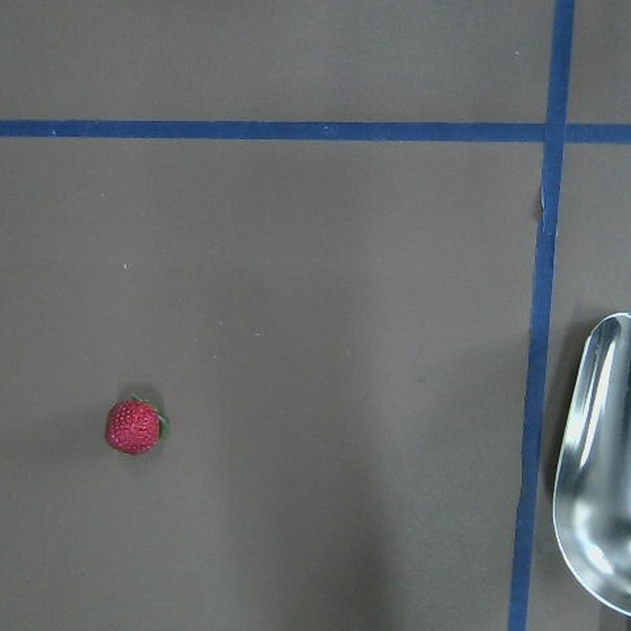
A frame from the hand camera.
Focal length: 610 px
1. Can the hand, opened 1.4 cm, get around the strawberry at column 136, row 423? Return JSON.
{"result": false}
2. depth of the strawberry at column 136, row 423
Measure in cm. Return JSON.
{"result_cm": 35}
